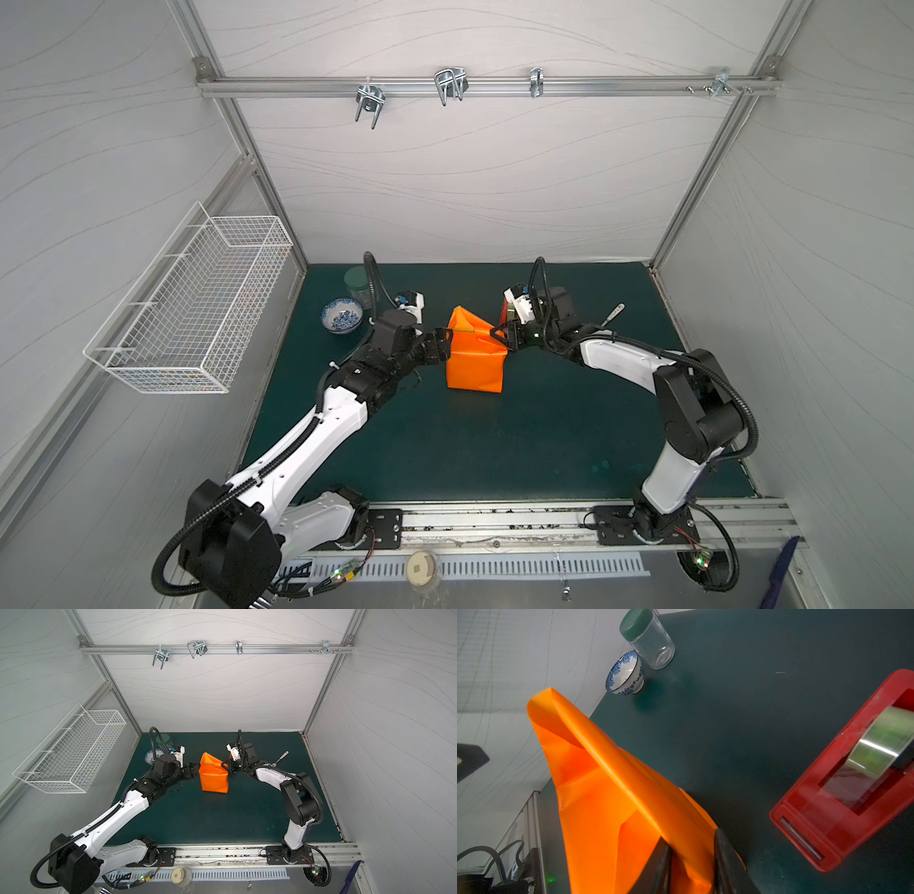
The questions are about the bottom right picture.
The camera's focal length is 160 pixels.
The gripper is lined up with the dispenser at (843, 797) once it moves 11.0 cm right and 0.5 cm up.
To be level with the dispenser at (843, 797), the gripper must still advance 2.5 cm.
